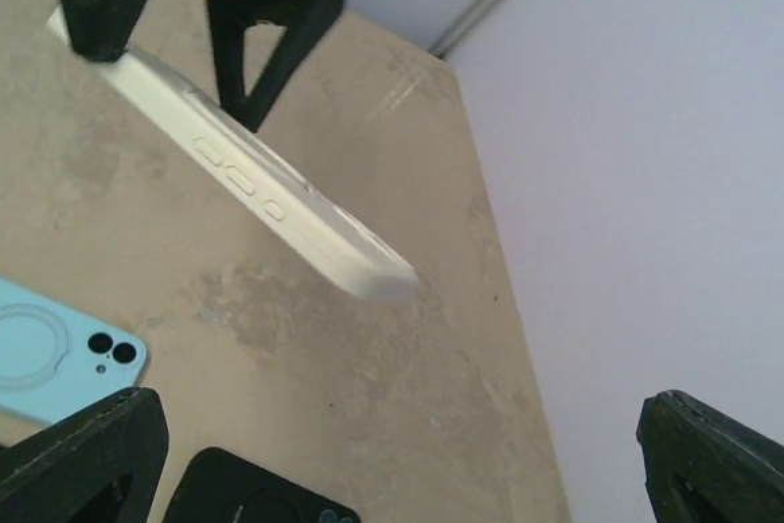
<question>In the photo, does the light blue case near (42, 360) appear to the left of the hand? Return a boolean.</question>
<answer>True</answer>
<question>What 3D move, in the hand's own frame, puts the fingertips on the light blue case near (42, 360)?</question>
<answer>Left 23.9 cm / down 15.4 cm / forward 20.1 cm</answer>
